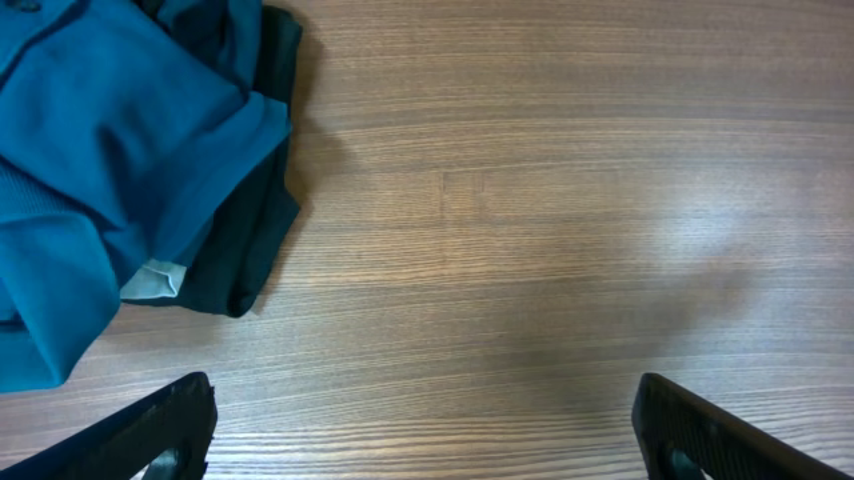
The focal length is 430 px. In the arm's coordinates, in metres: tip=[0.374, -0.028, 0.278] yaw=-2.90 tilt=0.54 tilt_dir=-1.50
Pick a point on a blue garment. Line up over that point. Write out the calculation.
Blue garment: at (138, 134)
Where the gripper would land: (393, 303)
Offset right in the image ≈ -0.140 m
Offset up in the image ≈ 0.098 m
Image right, in the arm's axes = (cos(yaw), sin(yaw)) = (cos(-2.90), sin(-2.90)) = (-0.971, -0.239)
Image up, in the arm's axes = (-sin(yaw), cos(yaw)) = (0.239, -0.971)
Move = offset right × image right + offset up × image up = -0.140 × (-0.971, -0.239) + 0.098 × (0.239, -0.971) = (0.159, -0.062) m
Goal = tip + move = (0.374, -0.028) + (0.159, -0.062) = (0.533, -0.090) m
Length of the move = √(0.159² + (-0.062)²) = 0.171 m
Lined up before the move (within 0.02 m)? 0.171 ≥ 0.02, so no
